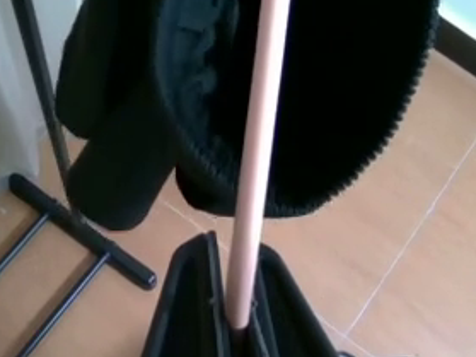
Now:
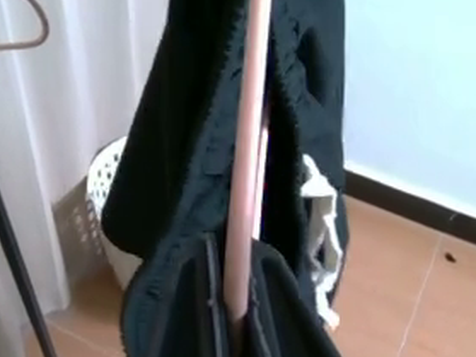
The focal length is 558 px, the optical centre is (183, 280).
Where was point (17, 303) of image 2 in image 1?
[34, 104]
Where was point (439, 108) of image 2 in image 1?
out of view
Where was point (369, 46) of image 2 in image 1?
out of view
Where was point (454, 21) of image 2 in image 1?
out of view
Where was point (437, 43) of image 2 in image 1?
out of view
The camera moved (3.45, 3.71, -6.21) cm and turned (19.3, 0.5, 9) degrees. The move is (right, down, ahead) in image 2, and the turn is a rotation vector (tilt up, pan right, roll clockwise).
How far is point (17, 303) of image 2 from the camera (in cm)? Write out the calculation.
Same point in image 1: (34, 104)
Lens distortion: small
Corrected for the turn = (34, 104) rotated by (-19.3, -0.5, -9) degrees = (24, 321)
Parallax in y = 321 - 303 = 18 px
Pixels from centre = 321 - 280 = 41 px
Depth = (focal length * move down - pixels from centre * move ahead) / parallax = (558 * 3.71 - 41 * (-6.21)) / 18 = (2070.18 - (-254.61)) / 18 = 2324.79 / 18 = 129.2 cm
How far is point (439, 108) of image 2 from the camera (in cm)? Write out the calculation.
Same point in image 1: out of view, so can't triangulate
Depth: about 143.3 cm
